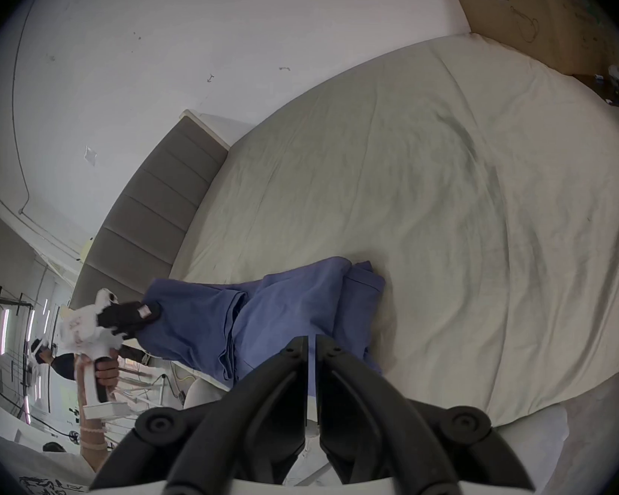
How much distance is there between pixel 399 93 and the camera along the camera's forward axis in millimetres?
421

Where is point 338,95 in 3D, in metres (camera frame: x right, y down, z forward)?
(0.102, -0.527, 0.614)

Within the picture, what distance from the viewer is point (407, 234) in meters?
0.26

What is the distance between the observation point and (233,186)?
716mm

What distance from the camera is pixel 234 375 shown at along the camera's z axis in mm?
277

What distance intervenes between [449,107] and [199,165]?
1098 mm

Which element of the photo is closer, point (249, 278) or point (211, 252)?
point (249, 278)

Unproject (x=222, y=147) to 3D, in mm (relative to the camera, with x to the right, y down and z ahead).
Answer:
(-522, -602, 1125)

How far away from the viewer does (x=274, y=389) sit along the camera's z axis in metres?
0.07

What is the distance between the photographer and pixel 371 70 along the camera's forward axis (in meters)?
0.60

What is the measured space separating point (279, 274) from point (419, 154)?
0.30 metres

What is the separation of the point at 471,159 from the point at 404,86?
353mm

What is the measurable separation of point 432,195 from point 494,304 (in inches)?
6.45

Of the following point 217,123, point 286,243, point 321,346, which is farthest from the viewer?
point 217,123

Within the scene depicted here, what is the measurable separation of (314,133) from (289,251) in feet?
1.23

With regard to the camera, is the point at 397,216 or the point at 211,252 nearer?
the point at 397,216

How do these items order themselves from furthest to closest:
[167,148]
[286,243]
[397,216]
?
1. [167,148]
2. [286,243]
3. [397,216]

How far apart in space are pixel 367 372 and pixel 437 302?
0.556 ft

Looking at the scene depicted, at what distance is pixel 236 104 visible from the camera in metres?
0.96

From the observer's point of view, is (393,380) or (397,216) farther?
(397,216)

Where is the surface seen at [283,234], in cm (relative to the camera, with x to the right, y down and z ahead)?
(-5.0, -2.6, 40.5)

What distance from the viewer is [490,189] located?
0.20 m

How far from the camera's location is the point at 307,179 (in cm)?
44.9
